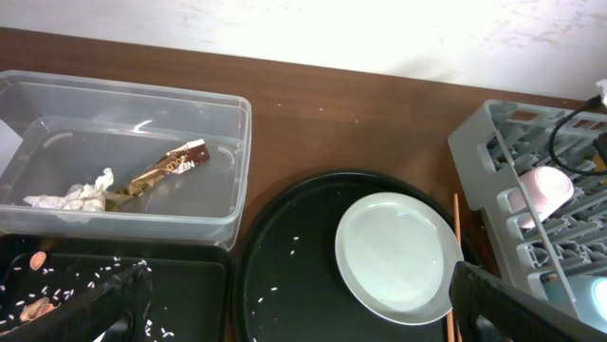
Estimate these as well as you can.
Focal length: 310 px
the spot at pixel [528, 181] camera range (cm):
44.5
the spot at pixel [481, 232] camera depth (cm):
49.9
farther from viewpoint the spot at pixel [396, 127] vs the spot at pixel [507, 215]:
spot at pixel [396, 127]
the spot at pixel [153, 274] / the spot at pixel [396, 127] distance (cm):
47.4
